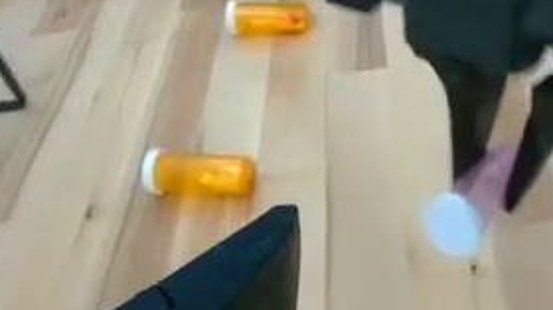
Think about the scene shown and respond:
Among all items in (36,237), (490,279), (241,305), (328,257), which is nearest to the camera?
(241,305)

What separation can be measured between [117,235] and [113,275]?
1.11 inches

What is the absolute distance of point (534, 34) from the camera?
0.19 m

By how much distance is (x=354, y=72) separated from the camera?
1.507ft

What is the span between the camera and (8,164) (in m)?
0.46

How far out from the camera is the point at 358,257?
1.128 feet

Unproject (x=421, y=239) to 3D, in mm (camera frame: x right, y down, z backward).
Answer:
(79, 46, -343)

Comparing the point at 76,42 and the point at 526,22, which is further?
the point at 76,42

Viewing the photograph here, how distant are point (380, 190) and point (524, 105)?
112mm

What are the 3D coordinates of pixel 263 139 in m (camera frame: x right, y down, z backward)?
(-0.007, -0.011, -0.427)

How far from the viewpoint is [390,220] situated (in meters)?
0.36

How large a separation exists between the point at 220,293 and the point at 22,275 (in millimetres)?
345

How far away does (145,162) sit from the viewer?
0.40m

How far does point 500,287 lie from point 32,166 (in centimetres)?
31.4

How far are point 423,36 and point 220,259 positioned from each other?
0.15 metres

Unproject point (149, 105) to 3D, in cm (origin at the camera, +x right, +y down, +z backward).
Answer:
(-8.9, -3.6, -47.9)

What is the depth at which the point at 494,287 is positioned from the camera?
12.28 inches

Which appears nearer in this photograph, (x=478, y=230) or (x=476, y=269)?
(x=478, y=230)

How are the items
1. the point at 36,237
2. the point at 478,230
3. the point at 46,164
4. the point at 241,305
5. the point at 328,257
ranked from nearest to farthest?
the point at 241,305 < the point at 478,230 < the point at 328,257 < the point at 36,237 < the point at 46,164

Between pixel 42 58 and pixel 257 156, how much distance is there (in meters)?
0.24

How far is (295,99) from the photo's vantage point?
0.45m

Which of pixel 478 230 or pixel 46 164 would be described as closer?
pixel 478 230

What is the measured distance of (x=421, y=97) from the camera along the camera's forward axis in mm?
423
